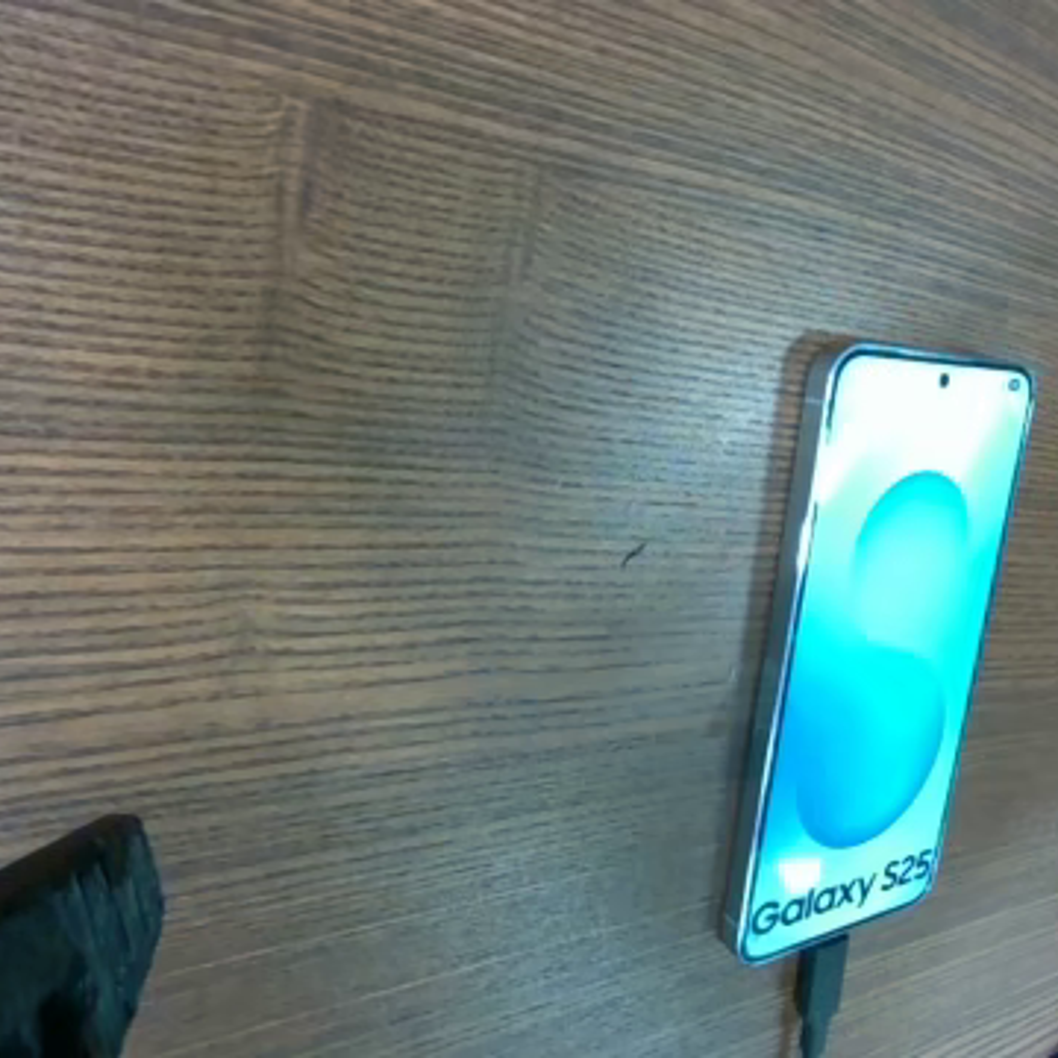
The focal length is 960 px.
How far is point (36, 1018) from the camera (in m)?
0.079
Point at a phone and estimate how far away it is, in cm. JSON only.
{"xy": [915, 415], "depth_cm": 20.7}
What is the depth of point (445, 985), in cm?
18.2
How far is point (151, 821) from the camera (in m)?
0.142
